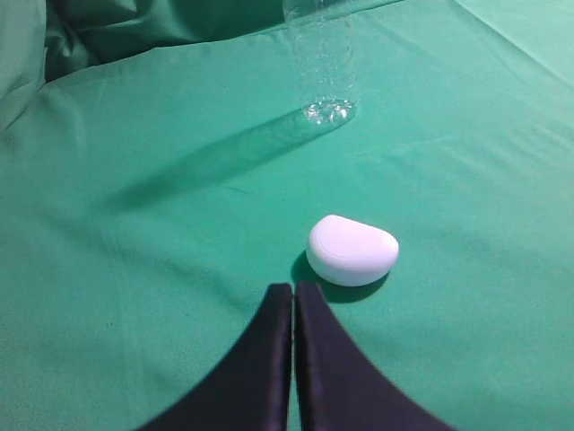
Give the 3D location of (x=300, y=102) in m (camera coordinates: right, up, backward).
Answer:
(0.013, 0.102, -0.459)

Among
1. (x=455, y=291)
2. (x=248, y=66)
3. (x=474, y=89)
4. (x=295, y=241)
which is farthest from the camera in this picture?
(x=248, y=66)

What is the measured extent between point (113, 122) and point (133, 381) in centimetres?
31.6

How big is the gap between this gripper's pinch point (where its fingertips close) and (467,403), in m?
0.157

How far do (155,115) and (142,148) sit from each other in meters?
0.058

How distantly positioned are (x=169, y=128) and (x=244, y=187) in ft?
0.465

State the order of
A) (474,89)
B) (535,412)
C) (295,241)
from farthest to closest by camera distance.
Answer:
(474,89) → (295,241) → (535,412)

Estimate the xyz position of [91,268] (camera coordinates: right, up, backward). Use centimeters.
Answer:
(-15.2, -5.3, -34.5)

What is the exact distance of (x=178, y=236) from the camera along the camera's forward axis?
13.79 inches

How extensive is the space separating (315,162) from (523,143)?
0.166 m

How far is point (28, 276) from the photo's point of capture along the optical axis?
0.351m

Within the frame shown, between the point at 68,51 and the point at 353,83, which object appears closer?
the point at 353,83

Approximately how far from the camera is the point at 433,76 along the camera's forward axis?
44.5 cm

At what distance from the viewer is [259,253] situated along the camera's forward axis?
12.67 inches

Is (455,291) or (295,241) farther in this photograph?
(295,241)

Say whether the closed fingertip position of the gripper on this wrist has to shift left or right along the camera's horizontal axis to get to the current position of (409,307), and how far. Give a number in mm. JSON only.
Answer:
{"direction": "right", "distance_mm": 72}

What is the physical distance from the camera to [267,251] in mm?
322

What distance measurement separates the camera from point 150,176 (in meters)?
0.415

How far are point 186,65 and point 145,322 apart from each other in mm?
374

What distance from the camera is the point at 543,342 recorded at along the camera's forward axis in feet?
0.790

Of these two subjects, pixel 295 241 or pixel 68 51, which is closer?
pixel 295 241

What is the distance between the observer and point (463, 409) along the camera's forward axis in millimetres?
225

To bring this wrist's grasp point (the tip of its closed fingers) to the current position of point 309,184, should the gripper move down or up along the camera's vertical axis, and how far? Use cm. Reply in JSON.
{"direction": "up", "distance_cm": 4.5}

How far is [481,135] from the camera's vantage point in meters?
0.368

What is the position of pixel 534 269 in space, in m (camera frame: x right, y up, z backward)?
(0.151, -0.042, -0.272)

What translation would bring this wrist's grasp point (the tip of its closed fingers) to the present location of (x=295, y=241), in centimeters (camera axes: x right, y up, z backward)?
(0.4, 0.1, -20.4)

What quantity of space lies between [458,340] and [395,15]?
44.2 cm
